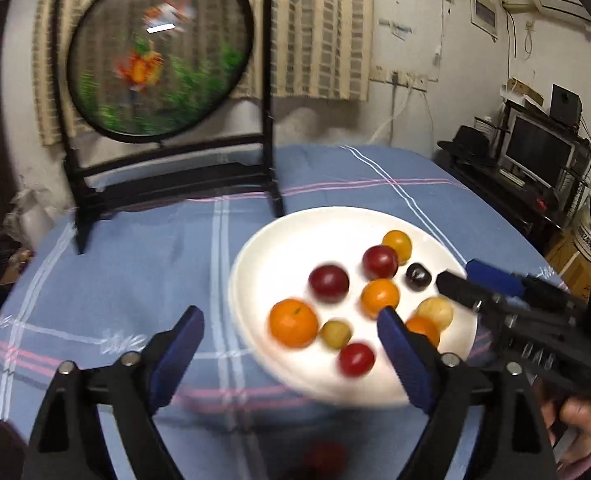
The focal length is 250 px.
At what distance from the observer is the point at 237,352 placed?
20.3 centimetres

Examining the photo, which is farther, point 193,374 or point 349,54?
point 349,54

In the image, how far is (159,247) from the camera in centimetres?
29.9

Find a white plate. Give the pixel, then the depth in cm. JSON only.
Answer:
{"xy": [273, 242], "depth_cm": 29.0}

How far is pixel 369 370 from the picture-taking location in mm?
173

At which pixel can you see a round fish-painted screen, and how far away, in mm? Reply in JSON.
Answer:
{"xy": [159, 59], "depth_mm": 246}

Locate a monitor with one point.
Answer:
[538, 149]

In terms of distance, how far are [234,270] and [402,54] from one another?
121.8 centimetres

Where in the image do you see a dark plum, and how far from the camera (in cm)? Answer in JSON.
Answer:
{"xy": [417, 276], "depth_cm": 24.8}

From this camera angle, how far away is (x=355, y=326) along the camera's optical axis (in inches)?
8.88

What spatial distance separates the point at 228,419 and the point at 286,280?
15.5 centimetres

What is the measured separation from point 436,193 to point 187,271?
1.458 ft

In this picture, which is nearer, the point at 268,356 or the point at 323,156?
the point at 268,356

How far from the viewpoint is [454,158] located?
105.8cm

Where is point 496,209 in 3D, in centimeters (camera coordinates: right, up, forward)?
(86.5, 13.1, 81.5)

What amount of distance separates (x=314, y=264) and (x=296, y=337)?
114 millimetres

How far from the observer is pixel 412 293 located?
0.255 metres

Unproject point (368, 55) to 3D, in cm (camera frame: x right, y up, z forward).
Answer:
(28.0, 69.9, 73.3)

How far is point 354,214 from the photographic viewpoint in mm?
332

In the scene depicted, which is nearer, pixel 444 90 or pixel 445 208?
pixel 445 208

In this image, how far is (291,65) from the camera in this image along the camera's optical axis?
79.2 cm
